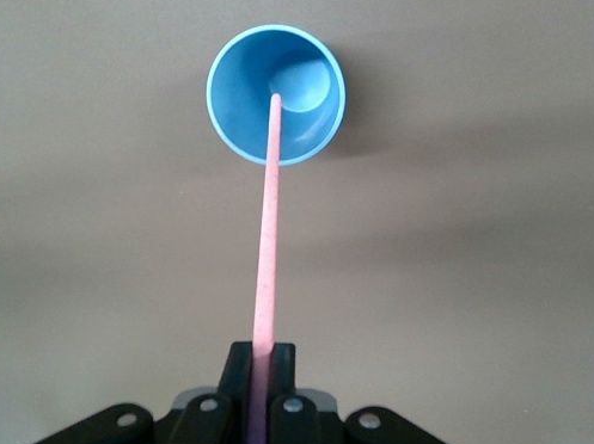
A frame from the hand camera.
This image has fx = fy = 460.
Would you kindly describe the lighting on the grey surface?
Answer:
The lighting is soft and somewhat uneven, with faint shadows across the surface.
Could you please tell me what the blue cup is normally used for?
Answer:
Holding drinks
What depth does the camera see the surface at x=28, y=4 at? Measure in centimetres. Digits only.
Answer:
35.8
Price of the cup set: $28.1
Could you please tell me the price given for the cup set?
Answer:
$28.1
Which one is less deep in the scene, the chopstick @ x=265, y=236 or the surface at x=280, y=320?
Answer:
chopstick @ x=265, y=236
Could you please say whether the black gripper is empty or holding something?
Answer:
The gripper is holding a thin pink stick between its jaws.
